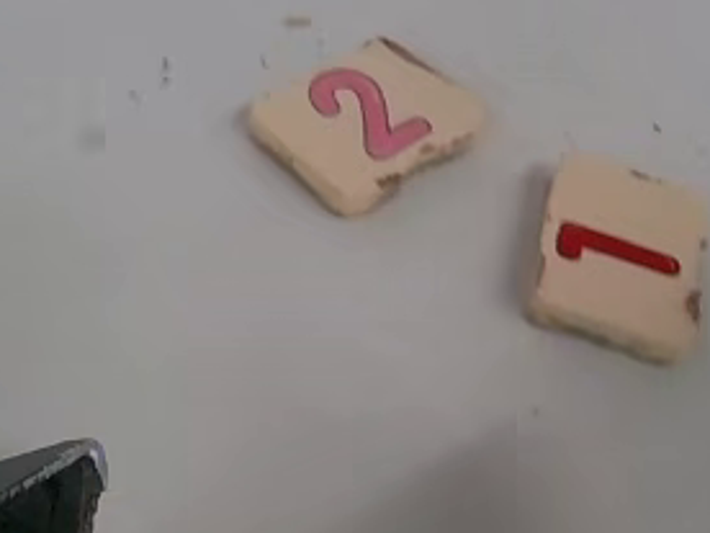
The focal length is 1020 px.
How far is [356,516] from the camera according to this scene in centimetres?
13.1

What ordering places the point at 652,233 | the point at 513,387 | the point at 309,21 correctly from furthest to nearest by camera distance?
the point at 309,21 > the point at 652,233 > the point at 513,387

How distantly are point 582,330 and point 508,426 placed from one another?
23 millimetres

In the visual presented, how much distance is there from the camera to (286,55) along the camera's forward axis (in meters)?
0.188

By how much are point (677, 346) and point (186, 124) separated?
0.286 ft

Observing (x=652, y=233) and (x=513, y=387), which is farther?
(x=652, y=233)

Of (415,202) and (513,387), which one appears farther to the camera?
(415,202)

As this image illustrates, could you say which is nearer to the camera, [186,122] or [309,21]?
[186,122]

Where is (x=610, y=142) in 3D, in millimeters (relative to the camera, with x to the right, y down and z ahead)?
(47, -22, 190)

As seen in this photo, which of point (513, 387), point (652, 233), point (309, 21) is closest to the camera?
point (513, 387)

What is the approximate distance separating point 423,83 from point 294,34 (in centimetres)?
2.7

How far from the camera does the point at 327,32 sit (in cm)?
19.5

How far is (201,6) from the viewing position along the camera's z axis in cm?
19.2

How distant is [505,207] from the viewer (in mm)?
174

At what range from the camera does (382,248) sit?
16.3cm

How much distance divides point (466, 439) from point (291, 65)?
7.9 cm

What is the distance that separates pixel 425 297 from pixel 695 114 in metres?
0.077

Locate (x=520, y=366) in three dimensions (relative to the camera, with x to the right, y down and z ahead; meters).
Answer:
(0.025, 0.015, 0.153)

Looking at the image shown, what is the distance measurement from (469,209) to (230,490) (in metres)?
0.067

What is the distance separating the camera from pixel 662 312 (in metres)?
0.160

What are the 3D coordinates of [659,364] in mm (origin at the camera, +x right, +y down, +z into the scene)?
(48, 15, 159)

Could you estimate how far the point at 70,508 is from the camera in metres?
0.089

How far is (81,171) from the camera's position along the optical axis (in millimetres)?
161
